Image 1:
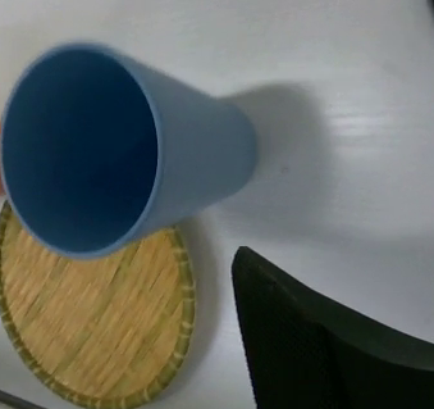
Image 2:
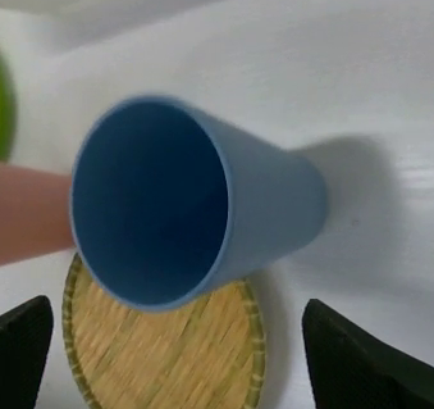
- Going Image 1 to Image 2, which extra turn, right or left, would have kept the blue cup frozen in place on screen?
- right
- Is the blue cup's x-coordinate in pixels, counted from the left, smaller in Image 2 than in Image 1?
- no
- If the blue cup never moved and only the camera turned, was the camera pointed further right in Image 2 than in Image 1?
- no
